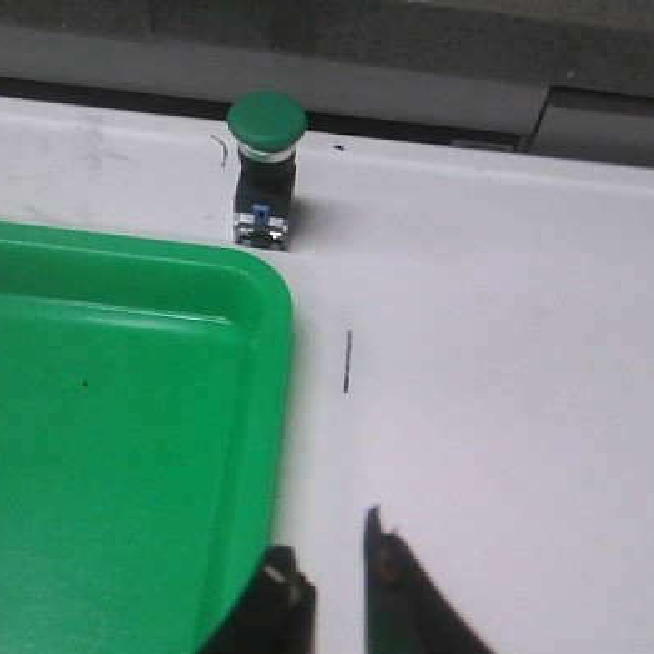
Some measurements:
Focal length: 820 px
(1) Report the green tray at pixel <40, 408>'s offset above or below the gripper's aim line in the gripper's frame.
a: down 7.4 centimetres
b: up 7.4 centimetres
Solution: a
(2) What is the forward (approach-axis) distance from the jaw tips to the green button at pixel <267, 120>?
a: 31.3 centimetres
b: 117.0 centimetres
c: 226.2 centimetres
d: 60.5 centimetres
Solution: a
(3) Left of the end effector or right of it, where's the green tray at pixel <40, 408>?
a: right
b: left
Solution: b
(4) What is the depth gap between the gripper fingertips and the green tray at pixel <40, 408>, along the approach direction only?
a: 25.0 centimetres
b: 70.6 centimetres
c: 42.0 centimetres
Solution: a
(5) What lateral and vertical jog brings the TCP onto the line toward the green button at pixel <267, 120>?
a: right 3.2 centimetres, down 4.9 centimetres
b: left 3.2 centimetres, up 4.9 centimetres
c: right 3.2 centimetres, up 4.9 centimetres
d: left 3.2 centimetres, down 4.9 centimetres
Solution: b
